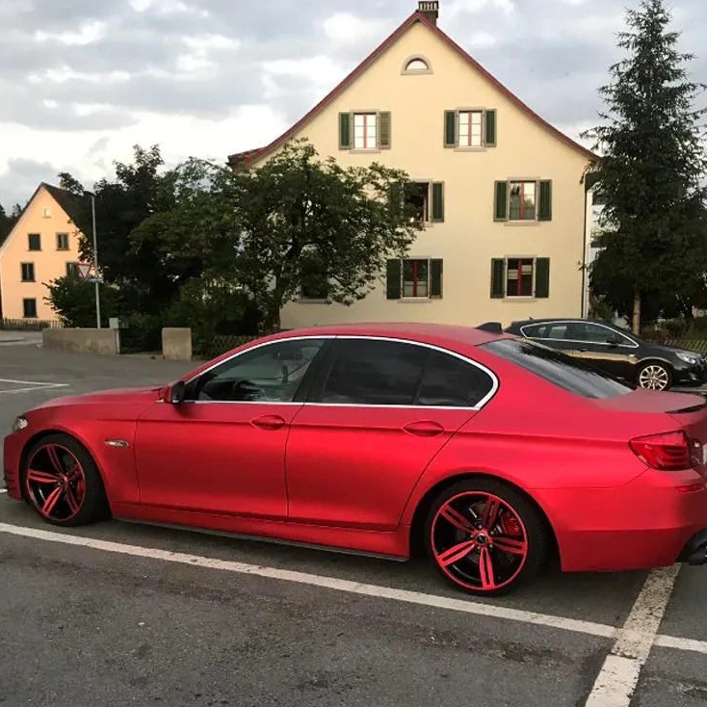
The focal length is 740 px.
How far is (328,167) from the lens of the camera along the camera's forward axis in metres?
21.1

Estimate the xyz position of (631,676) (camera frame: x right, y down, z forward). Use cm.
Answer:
(117, 136, 311)

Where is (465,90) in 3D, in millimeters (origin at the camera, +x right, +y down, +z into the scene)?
(4430, -10401, 28997)

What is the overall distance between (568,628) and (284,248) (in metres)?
18.5

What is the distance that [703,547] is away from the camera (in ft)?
12.2

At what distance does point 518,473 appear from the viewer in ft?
12.2

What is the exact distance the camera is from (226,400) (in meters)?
4.61

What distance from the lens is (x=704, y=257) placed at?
23.7 meters

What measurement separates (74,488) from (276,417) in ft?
5.72

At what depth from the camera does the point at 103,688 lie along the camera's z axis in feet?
9.94

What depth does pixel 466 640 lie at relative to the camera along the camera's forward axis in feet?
11.3

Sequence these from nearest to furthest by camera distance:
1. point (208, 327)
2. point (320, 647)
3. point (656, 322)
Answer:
point (320, 647) < point (208, 327) < point (656, 322)

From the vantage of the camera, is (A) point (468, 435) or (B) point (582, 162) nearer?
(A) point (468, 435)

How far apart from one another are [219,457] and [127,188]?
1104 inches

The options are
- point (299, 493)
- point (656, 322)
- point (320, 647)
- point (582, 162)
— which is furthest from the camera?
point (656, 322)

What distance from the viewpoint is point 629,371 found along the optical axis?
1405cm

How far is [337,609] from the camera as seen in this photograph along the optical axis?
382 centimetres

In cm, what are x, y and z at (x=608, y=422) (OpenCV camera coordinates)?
(128, 35, 370)

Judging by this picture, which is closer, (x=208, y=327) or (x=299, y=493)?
(x=299, y=493)

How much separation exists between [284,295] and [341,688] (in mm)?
18955

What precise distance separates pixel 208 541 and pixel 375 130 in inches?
1052

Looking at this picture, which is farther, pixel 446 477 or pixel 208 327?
pixel 208 327

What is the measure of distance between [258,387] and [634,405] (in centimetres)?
218
